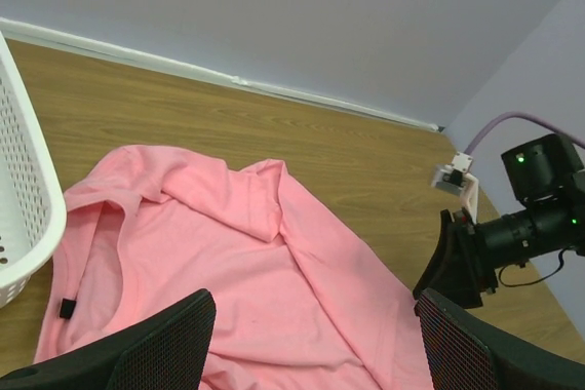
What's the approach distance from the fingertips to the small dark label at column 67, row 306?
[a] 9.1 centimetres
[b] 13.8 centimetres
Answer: [a]
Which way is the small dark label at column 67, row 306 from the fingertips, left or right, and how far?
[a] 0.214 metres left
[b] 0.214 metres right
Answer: [a]
